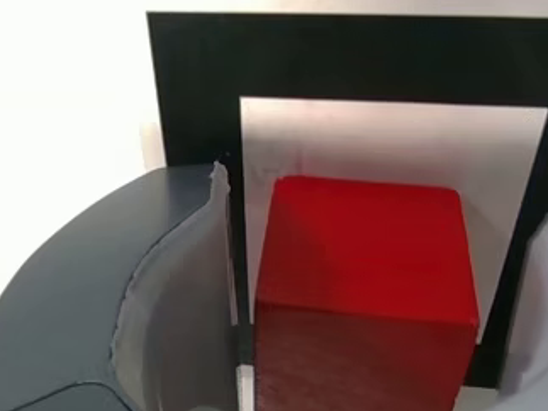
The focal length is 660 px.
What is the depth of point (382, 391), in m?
0.125
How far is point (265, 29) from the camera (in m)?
0.128
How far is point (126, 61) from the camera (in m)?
0.138
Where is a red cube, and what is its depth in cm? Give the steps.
Location: (365, 303)
Endpoints: (257, 299), (477, 314)
Size in pixels = √((477 - 257)² + (314 - 299)²) = 221 px
Real size ≈ 3.8 cm
Distance = focal length · real size / size in pixels = 660 · 3.8 / 221 = 11.3 cm
